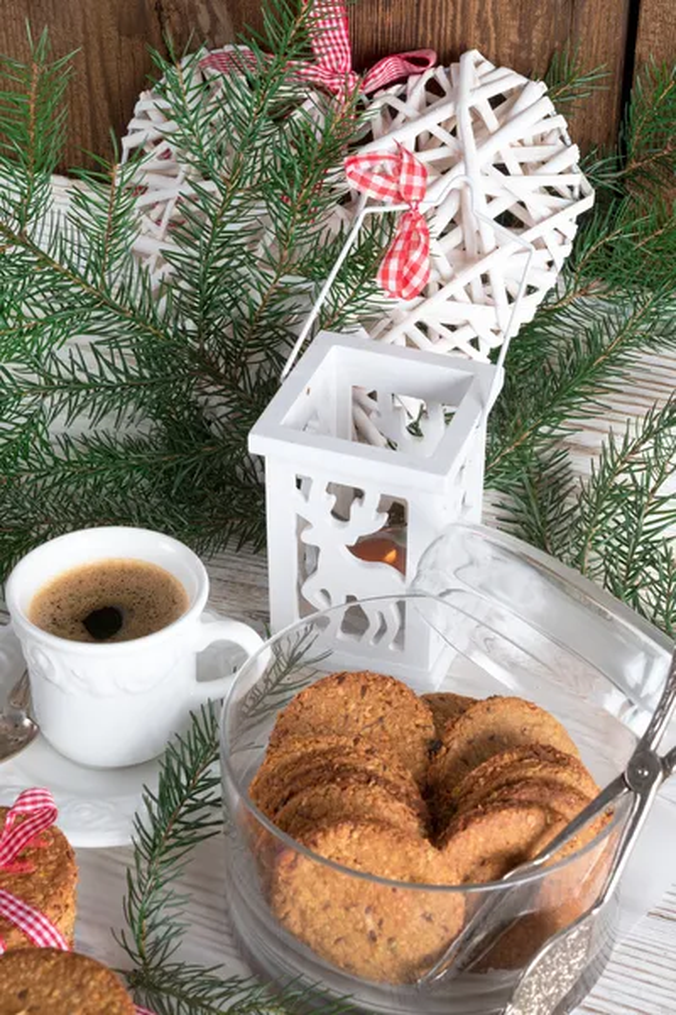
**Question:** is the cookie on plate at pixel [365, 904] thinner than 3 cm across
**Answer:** No.

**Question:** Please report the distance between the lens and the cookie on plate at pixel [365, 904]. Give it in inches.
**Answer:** 27 in.

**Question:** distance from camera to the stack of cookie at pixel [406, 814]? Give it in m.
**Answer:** 0.72 m.

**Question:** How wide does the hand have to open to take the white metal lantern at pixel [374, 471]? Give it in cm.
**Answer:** 10 cm.

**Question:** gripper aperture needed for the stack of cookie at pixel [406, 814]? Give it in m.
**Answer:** 0.11 m.

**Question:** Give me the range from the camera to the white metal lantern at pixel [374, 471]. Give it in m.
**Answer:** 0.83 m.

